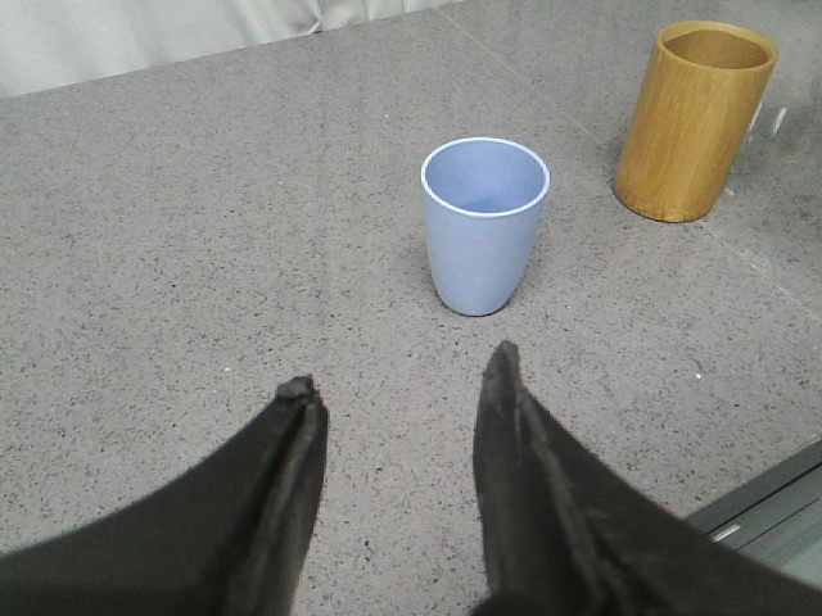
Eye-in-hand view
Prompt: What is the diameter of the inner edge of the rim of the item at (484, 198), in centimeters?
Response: 7 centimeters

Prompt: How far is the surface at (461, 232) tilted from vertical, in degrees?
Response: 7°

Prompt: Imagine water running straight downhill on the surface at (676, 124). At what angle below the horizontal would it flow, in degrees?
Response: 89°

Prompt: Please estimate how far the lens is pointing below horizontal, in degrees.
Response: 49°

